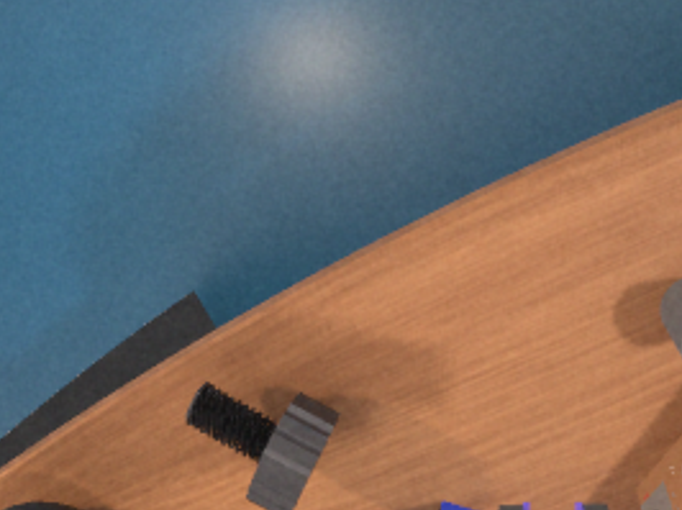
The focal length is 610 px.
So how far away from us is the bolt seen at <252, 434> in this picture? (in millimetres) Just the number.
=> 230
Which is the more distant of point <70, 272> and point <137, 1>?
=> point <70, 272>
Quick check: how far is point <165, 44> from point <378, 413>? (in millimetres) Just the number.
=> 821
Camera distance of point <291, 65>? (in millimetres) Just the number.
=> 855
